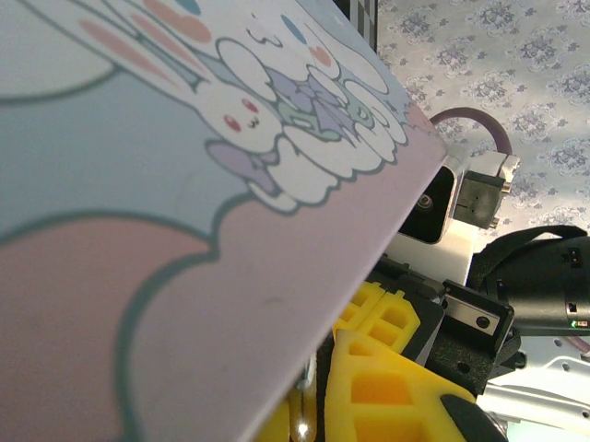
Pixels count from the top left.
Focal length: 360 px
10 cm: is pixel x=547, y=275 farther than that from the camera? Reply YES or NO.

YES

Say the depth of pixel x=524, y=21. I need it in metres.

approx. 0.578 m

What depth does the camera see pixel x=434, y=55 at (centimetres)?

approx. 63.3 cm

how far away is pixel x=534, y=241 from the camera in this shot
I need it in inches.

approx. 9.1 in

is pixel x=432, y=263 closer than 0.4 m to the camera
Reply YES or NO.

YES

